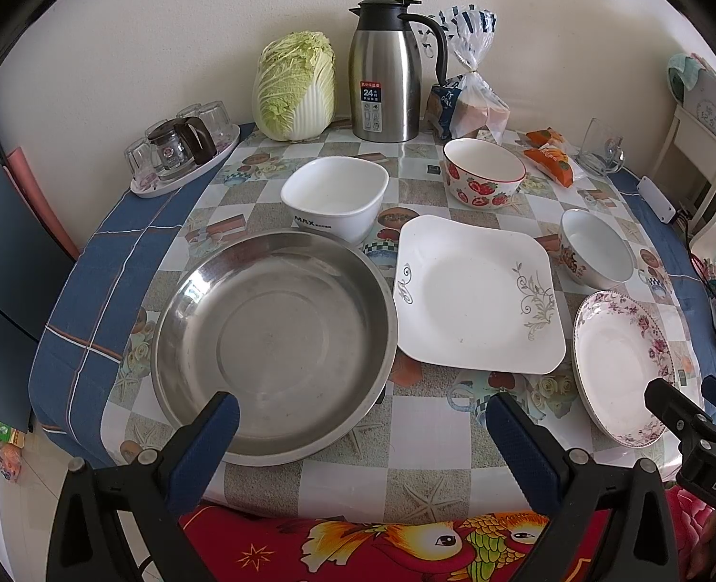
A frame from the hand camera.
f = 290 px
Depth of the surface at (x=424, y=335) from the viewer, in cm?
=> 24.9
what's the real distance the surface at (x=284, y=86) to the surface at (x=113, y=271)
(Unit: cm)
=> 40.1
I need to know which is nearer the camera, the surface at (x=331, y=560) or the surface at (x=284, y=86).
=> surface at (x=331, y=560)
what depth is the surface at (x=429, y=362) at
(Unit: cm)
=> 21.9
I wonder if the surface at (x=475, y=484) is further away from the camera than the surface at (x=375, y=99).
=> No.
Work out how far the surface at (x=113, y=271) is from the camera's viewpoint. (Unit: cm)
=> 34.6
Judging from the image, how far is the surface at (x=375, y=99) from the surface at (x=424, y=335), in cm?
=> 39.6
